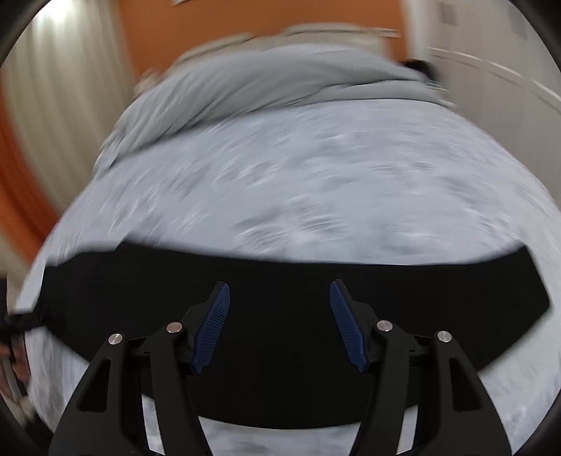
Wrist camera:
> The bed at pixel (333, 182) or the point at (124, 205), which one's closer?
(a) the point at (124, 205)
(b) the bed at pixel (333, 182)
b
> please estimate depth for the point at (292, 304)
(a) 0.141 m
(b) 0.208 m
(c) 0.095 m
b
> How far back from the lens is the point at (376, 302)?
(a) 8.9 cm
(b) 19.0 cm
b
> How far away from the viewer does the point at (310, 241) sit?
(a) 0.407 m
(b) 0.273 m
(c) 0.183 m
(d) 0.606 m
b
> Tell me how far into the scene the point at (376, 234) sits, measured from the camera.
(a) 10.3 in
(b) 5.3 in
a
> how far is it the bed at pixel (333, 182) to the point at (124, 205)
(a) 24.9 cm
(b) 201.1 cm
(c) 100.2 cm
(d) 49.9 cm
d
